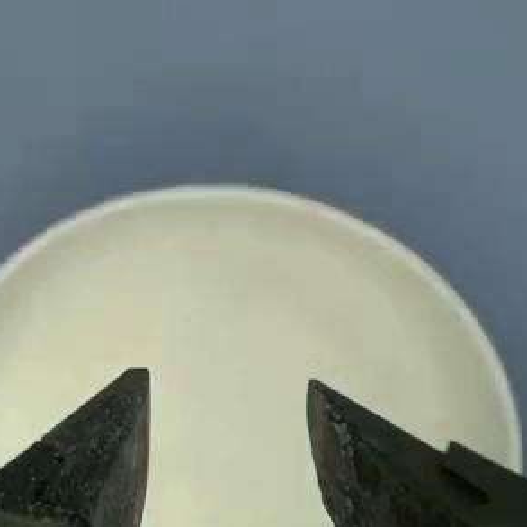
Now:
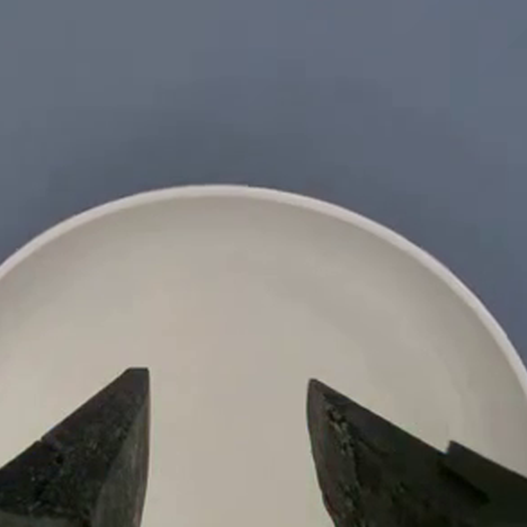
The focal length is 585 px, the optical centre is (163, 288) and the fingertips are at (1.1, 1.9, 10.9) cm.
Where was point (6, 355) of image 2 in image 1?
[2, 364]
